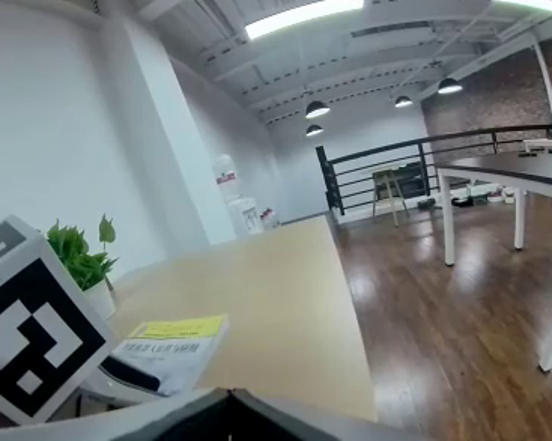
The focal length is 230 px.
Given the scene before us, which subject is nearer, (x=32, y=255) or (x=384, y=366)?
(x=32, y=255)

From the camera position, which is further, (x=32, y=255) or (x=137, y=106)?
(x=137, y=106)

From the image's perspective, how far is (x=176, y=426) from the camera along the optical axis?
4.9 cm

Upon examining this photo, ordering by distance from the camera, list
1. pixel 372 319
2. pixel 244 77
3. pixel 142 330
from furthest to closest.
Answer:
pixel 244 77 → pixel 372 319 → pixel 142 330

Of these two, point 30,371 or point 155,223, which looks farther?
point 155,223

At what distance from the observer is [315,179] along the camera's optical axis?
552.2cm

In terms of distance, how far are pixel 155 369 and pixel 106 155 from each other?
4.524 feet

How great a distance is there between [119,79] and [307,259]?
5.800 feet

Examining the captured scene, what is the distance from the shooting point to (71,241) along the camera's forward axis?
39.4 centimetres

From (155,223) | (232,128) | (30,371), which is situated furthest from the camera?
(232,128)

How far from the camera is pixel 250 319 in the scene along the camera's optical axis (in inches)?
11.59

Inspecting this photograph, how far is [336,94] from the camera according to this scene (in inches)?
211.82

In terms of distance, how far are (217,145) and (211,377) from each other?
3.08m

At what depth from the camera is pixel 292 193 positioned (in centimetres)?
556.4

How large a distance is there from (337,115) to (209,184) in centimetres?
471.3

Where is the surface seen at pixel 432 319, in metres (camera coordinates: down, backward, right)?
(0.497, -1.101, 0.901)

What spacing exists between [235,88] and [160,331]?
5110mm

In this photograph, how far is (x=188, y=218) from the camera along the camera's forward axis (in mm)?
1478

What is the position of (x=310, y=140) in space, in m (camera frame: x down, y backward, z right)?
(-1.868, -5.458, 0.824)

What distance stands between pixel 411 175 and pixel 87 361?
13.972 ft

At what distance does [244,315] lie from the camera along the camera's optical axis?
1.018ft

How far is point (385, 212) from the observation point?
134.87 inches

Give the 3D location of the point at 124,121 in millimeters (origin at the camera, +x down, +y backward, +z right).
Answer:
(-740, -1347, -993)
